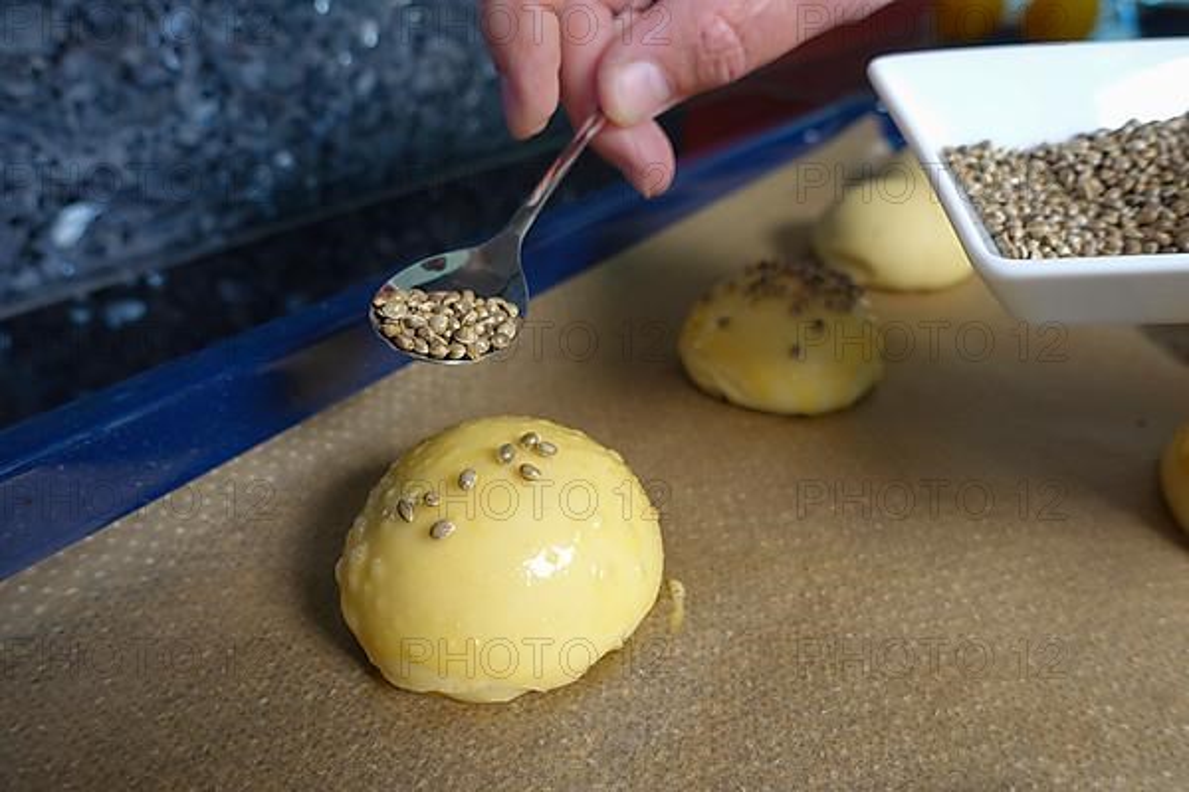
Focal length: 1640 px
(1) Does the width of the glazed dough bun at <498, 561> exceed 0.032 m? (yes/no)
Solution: Yes.
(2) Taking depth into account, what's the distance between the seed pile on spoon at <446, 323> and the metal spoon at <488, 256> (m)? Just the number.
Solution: 0.025
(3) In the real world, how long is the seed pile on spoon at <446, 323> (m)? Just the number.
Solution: 0.031
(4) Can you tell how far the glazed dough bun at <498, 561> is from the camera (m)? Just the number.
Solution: 0.335
